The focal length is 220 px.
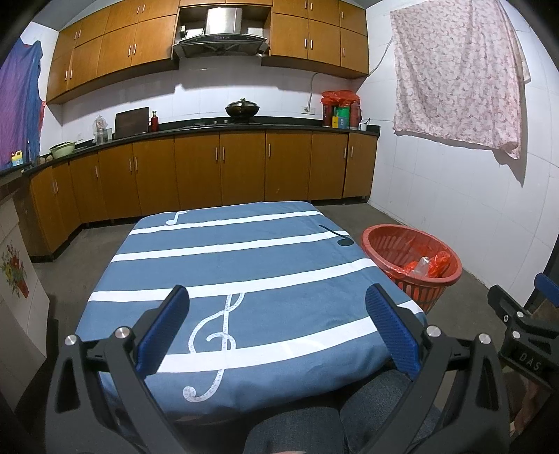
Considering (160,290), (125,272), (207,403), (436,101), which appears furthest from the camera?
(436,101)

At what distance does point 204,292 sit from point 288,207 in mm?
397

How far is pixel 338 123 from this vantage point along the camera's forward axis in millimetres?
1956

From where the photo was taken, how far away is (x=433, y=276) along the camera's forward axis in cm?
44.2

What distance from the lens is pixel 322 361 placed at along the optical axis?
0.21 metres

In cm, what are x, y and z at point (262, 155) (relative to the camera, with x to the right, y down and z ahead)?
(-13.7, -60.0, 170.3)

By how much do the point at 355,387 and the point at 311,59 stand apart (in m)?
2.27

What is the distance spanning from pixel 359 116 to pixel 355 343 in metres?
2.40

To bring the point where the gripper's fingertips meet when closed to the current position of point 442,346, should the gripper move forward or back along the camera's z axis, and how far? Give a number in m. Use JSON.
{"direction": "back", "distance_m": 0.078}

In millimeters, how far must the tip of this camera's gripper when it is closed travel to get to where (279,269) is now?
247

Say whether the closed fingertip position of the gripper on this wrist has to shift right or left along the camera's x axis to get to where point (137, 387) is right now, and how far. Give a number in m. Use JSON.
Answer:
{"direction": "left", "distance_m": 0.041}

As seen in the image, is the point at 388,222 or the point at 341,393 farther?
the point at 388,222

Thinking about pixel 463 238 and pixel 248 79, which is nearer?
pixel 463 238

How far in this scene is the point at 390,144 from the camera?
5.688ft

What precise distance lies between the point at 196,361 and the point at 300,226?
0.40m

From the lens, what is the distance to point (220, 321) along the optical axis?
0.863 ft

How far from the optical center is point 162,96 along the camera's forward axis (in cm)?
164.1

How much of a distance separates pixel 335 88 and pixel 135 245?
8.379ft

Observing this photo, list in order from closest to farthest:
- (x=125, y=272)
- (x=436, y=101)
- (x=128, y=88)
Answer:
(x=125, y=272)
(x=436, y=101)
(x=128, y=88)

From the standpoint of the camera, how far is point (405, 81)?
4.233ft

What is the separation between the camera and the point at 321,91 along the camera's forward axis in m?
2.05

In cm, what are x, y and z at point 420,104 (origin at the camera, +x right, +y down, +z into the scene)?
(114.3, -100.4, 124.2)

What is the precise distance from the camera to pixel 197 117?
1.85 meters

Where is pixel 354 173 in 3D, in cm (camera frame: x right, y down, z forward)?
(75.4, -55.2, 199.7)

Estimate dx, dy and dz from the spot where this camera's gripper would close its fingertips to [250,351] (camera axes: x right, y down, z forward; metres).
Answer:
(-0.034, 0.111, 0.093)

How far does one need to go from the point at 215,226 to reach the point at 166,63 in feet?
6.24

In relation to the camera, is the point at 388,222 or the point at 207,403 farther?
the point at 388,222
